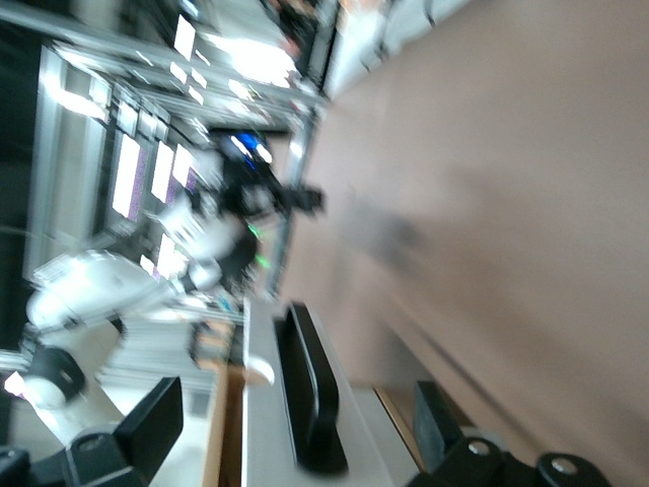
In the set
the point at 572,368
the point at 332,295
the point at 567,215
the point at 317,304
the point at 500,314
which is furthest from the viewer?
the point at 317,304

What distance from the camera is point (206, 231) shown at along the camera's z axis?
450mm

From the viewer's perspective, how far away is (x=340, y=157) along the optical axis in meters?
0.896

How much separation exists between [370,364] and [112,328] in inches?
15.60

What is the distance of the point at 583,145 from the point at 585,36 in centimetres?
8.4

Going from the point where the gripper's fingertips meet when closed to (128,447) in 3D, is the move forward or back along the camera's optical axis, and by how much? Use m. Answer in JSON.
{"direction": "back", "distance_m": 0.051}

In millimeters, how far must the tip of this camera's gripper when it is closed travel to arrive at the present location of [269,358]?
121

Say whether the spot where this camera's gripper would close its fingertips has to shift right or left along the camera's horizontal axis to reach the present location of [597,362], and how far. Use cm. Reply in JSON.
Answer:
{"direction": "right", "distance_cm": 16.4}

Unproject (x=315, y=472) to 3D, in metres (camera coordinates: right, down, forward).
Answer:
(-0.005, 0.109, 0.186)

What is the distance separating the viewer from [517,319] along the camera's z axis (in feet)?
0.938

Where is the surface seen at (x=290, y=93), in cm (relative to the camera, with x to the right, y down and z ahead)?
(-11.8, -48.8, 126.2)

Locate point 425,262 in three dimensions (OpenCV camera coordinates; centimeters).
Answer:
(10.9, 1.9, 43.6)

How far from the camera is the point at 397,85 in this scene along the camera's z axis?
2.074ft

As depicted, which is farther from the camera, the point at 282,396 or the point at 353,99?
the point at 353,99

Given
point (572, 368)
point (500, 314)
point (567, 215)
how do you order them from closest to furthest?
point (572, 368), point (567, 215), point (500, 314)

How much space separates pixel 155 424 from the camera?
0.416 ft

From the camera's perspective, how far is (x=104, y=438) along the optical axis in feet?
0.355

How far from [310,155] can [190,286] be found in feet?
2.746

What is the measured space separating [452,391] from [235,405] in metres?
0.199

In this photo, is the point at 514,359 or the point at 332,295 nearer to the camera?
the point at 514,359

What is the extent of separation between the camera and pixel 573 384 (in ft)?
0.759

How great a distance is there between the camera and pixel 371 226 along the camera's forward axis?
2.053 feet

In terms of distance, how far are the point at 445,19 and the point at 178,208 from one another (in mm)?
410

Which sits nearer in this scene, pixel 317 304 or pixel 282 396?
pixel 282 396

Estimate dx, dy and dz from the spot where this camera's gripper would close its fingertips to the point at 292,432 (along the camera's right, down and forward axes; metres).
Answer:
(-0.007, 0.039, 0.041)

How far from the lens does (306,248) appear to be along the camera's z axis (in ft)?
3.567

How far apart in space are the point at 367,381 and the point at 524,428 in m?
0.281
